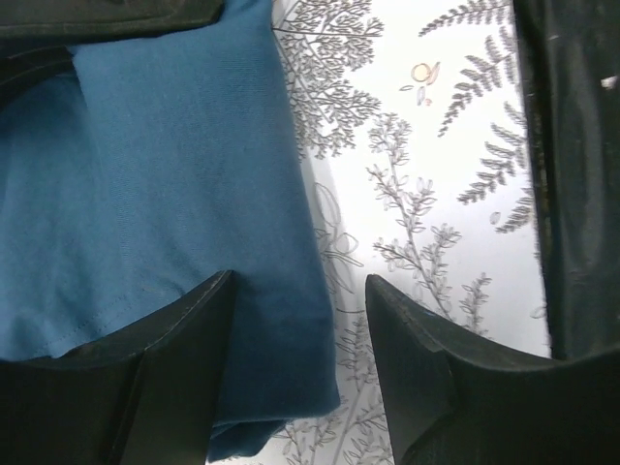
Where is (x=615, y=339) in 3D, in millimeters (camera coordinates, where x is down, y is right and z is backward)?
(42, 127, -152)

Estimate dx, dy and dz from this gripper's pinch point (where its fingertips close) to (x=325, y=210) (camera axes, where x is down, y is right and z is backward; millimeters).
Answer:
(-29, 12, -18)

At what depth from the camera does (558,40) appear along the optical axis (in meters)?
0.152

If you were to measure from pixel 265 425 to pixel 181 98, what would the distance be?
13.6 centimetres

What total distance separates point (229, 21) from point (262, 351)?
0.432 feet

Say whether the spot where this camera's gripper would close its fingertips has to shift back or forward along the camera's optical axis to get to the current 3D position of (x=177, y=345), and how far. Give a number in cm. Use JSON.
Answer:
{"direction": "back", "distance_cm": 6.5}

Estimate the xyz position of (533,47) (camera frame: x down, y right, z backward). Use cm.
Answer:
(-7.7, 9.5, -15.4)

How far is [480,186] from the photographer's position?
0.157 meters

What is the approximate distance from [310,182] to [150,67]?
0.257ft

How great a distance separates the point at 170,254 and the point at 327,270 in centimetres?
6.6

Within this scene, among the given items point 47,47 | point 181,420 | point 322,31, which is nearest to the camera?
point 181,420

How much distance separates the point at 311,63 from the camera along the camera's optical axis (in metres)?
0.165

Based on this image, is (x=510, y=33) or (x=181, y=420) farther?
(x=510, y=33)

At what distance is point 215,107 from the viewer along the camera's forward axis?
14.8cm

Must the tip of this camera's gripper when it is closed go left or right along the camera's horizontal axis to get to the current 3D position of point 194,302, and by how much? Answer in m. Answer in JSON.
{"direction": "left", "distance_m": 0.029}

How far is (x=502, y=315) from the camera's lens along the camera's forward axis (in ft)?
0.517

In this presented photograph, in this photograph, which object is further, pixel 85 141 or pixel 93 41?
pixel 85 141

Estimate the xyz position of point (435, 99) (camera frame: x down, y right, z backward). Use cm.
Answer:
(-5.7, 5.6, -15.8)

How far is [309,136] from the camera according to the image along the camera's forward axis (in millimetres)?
167

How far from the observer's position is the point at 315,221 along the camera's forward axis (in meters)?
0.168

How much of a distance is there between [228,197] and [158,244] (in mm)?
34

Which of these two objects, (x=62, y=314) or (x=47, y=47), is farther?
(x=62, y=314)

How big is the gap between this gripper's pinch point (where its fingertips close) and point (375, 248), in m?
0.038

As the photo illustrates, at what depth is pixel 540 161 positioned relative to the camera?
0.154 m

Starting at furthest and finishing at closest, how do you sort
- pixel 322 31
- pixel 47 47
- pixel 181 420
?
pixel 322 31 → pixel 47 47 → pixel 181 420

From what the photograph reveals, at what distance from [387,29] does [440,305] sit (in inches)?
4.70

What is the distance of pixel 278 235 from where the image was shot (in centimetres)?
14.8
